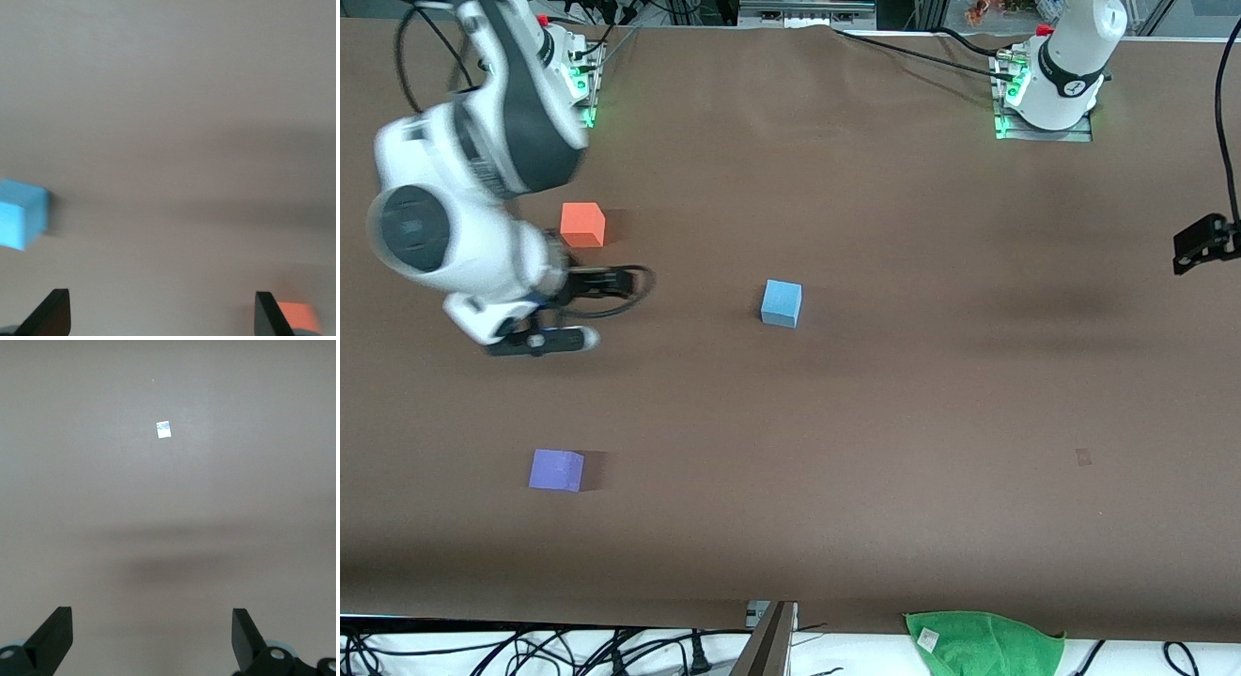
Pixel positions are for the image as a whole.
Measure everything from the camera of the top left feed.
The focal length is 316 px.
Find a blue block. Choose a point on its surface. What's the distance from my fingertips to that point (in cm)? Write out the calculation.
Where the fingertips would meet: pixel (165, 297), depth ≈ 16.4 cm
Blue block: pixel (9, 213), depth ≈ 37.3 cm
Forward = object depth − fingertip depth = 37.3 − 16.4 = 20.9 cm
Right of the fingertips ≈ -20.0 cm
Down from the fingertips ≈ -2.3 cm
Distance = √(forward² + right² + down²) = √(20.9² + (-20.0)² + (-2.3)²) = 29.0 cm
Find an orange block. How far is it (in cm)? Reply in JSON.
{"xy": [299, 315], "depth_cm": 42.7}
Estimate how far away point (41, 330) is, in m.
0.121
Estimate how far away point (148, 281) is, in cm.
45.9
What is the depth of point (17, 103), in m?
0.386
